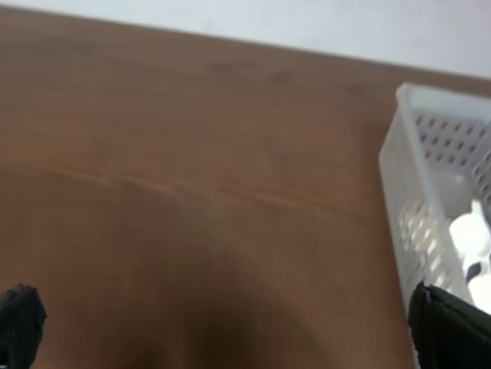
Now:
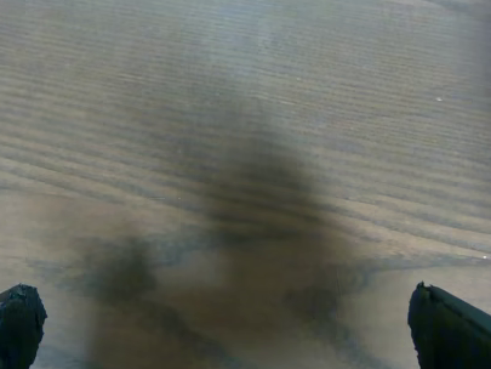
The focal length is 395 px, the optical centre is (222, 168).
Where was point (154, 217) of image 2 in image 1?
out of view
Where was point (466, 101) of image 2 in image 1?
[370, 300]
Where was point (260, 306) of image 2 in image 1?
out of view
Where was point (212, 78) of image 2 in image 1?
[172, 284]
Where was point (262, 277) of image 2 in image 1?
out of view
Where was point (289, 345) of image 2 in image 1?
out of view
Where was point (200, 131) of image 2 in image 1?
[160, 332]
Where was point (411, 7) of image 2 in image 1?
[326, 220]
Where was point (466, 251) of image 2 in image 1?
out of view
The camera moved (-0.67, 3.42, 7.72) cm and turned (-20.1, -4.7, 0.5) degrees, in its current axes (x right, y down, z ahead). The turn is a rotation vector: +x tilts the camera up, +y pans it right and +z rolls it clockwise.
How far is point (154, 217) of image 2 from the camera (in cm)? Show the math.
Match in image 1: out of view, so can't triangulate
Estimated depth ≈ 19.9 cm
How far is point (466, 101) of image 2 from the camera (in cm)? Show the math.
Match in image 1: (370, 300)
Lens distortion: small
Without the rotation = (370, 300) rotated by (20.1, 4.7, -0.5) degrees = (400, 157)
Shift in x = 400 - 466 = -66 px
Pixels from centre = 400 - 222 = 178 px
Depth = (focal length · move right - pixels from centre · move ahead) / shift = (395 · (-0.67) - 178 · 7.72) / (-66) = (-264.65 - 1374.16) / (-66) = -1638.81 / (-66) = 24.8 cm
